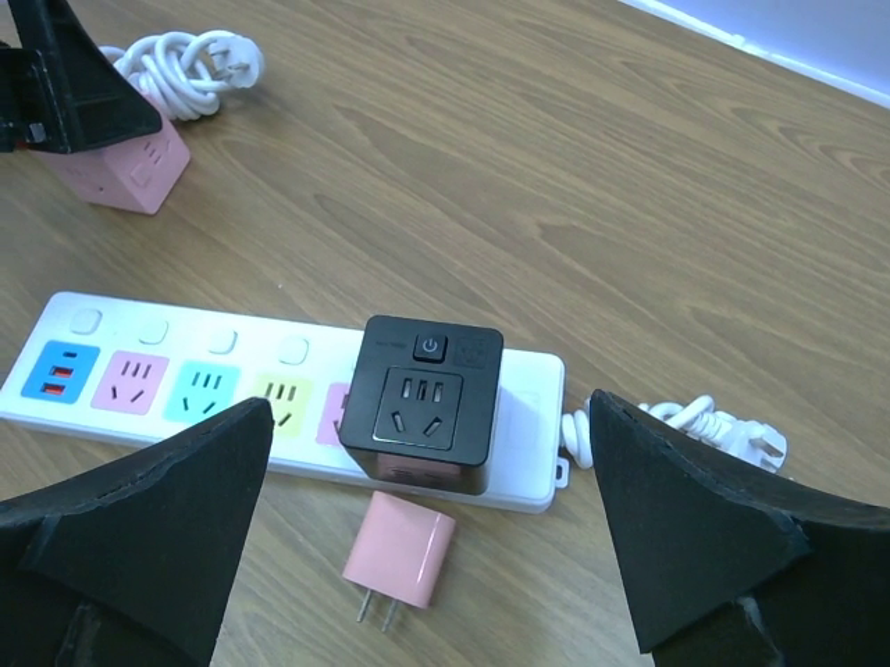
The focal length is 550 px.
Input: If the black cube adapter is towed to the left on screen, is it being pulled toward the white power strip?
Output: yes
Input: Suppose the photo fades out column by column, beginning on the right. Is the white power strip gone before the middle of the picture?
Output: no
